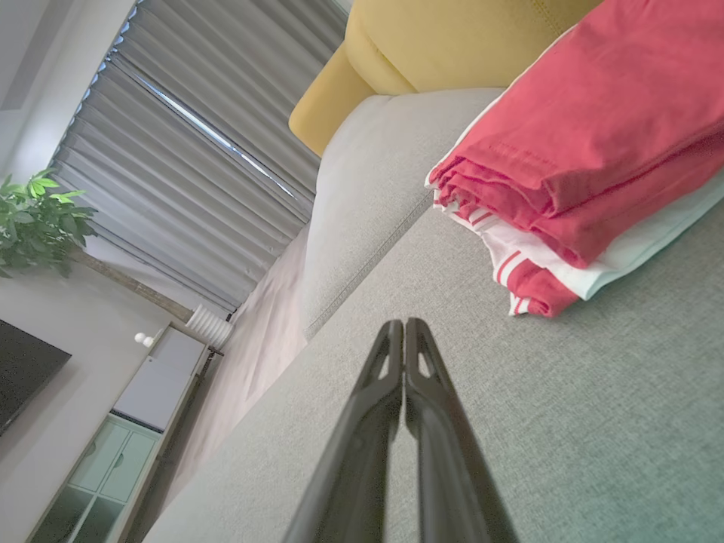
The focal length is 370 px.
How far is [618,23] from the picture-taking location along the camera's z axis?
193 mm

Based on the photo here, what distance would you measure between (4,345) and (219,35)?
106.93 inches

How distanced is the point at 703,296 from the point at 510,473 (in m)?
0.104

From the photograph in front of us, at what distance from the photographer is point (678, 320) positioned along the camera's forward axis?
0.421 feet

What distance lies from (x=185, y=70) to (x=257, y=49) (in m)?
0.620

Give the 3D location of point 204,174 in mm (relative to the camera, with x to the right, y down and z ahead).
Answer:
(-1448, -888, 3661)

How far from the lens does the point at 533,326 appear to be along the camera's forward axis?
17.9 cm

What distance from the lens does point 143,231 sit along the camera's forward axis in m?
3.824

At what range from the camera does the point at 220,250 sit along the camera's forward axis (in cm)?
395.2

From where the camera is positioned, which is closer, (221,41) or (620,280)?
(620,280)

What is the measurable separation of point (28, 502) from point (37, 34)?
10.103 feet

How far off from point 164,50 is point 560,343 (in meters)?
3.968

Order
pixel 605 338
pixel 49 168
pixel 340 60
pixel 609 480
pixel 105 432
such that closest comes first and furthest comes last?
pixel 609 480, pixel 605 338, pixel 105 432, pixel 340 60, pixel 49 168

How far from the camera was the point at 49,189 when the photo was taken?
305.1cm

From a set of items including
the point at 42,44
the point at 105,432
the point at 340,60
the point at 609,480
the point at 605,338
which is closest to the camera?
the point at 609,480

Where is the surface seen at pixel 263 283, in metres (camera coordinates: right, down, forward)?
(-0.962, 0.121, 3.783)

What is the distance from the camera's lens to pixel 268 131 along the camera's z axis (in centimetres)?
353.6

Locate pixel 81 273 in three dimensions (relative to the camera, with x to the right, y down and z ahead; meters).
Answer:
(-2.319, 0.022, 3.281)

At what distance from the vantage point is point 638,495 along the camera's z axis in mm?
107

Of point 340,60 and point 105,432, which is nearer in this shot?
point 105,432

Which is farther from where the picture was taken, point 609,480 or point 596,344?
point 596,344

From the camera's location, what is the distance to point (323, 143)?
9.110 ft

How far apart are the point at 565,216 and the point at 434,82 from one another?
1.086m
